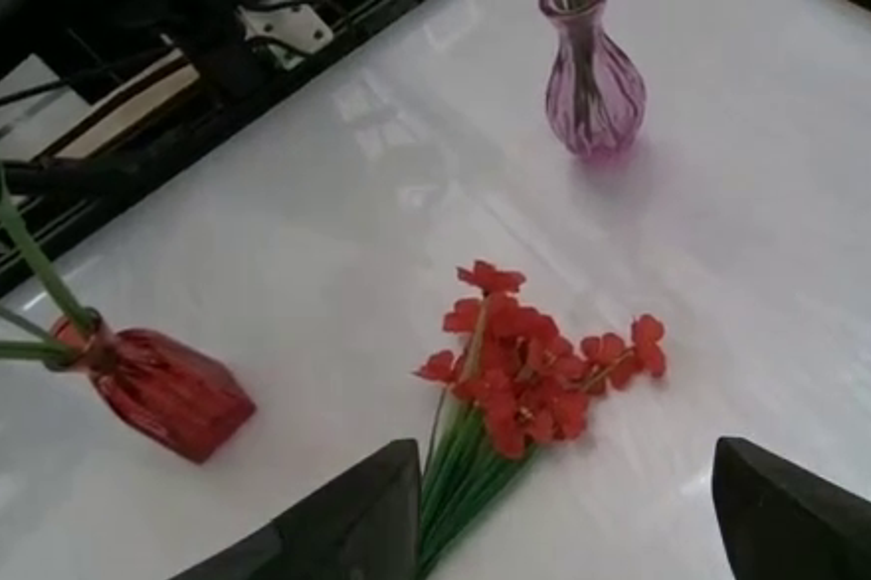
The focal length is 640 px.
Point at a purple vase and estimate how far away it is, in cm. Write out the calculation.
Position in the image: (590, 99)
Edge pixels: (549, 80), (640, 74)
Apparent span = sqrt((640 - 549)^2 + (80 - 74)^2) = 91 px
Real span: about 5.4 cm
Depth = focal length * real span / apparent span = 640 * 5.4 / 91 = 38.0 cm
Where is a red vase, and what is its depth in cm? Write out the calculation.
Position in the image: (165, 388)
Edge pixels: (56, 326), (235, 428)
Apparent span = sqrt((235 - 56)^2 + (428 - 326)^2) = 206 px
Real span: about 11.3 cm
Depth = focal length * real span / apparent span = 640 * 11.3 / 206 = 35.1 cm
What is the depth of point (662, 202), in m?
0.41
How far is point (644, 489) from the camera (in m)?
0.33
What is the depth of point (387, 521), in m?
0.08
